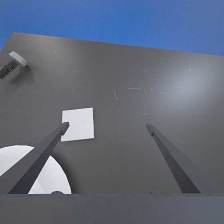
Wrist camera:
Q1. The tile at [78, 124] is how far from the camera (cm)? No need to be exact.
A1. approx. 25 cm

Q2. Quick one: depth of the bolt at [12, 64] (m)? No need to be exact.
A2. approx. 0.29 m

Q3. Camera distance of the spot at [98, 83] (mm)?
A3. approx. 289 mm

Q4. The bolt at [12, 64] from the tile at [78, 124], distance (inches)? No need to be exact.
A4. approx. 9 in

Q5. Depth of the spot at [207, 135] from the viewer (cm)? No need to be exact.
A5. approx. 24 cm

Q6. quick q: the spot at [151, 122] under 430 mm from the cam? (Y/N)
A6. Y

